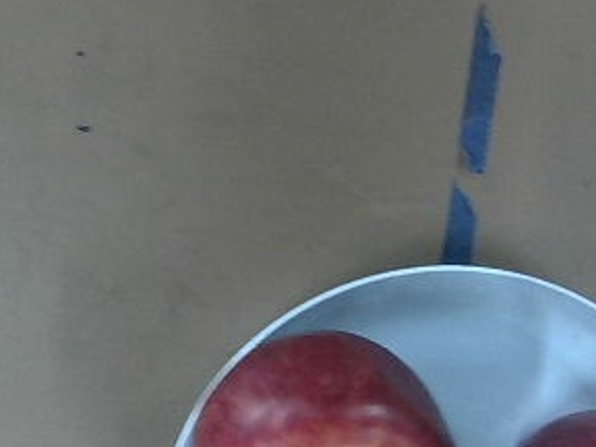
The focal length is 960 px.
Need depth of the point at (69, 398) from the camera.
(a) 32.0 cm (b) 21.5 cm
a
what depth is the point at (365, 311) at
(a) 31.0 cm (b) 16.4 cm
a
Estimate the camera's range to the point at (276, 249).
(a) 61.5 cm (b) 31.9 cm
b
